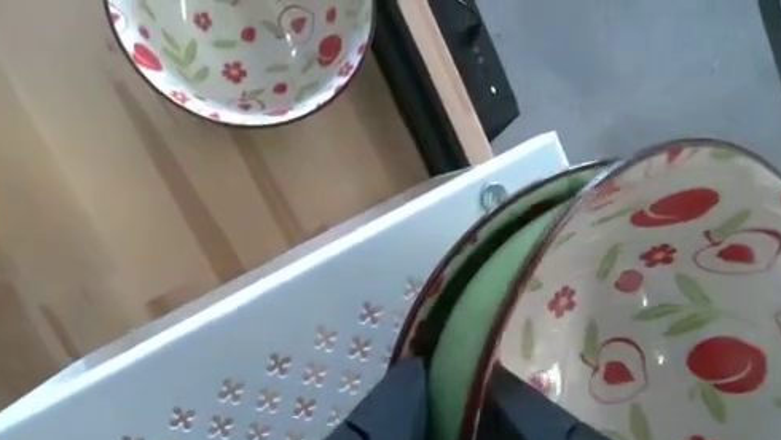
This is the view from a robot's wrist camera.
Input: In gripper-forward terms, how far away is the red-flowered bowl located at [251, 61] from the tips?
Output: Approx. 21.2 cm.
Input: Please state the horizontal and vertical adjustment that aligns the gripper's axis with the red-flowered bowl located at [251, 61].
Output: It's 9.3 cm left and 7.2 cm up.
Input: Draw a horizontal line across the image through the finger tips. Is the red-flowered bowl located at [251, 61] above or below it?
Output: In the image, the red-flowered bowl located at [251, 61] is above the finger tips.
